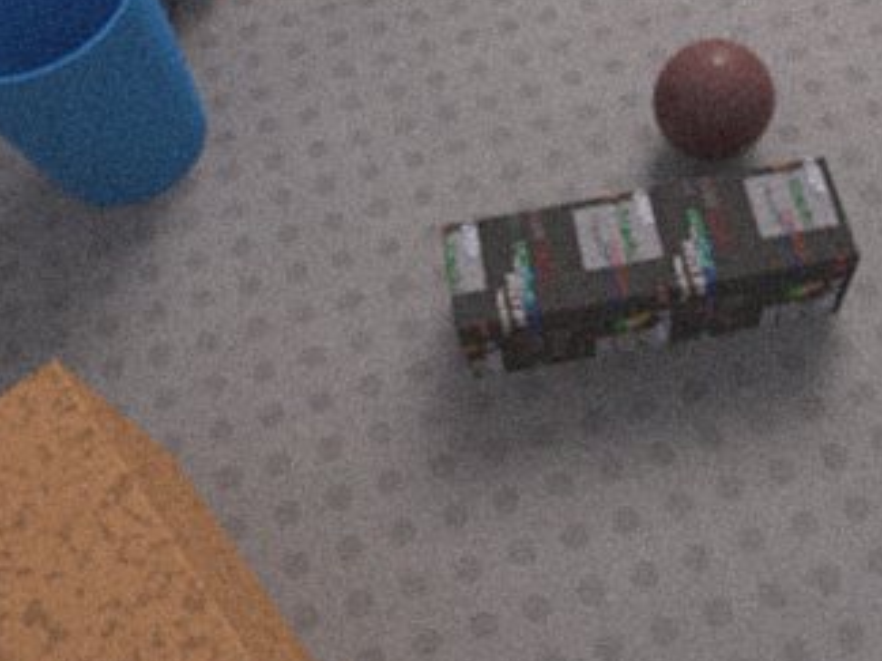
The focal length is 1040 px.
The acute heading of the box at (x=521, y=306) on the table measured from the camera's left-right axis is 7 degrees.
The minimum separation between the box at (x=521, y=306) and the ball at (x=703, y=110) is 0.020 metres.
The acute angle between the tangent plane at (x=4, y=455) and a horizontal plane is 0 degrees.
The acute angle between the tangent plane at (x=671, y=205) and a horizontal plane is 0 degrees.
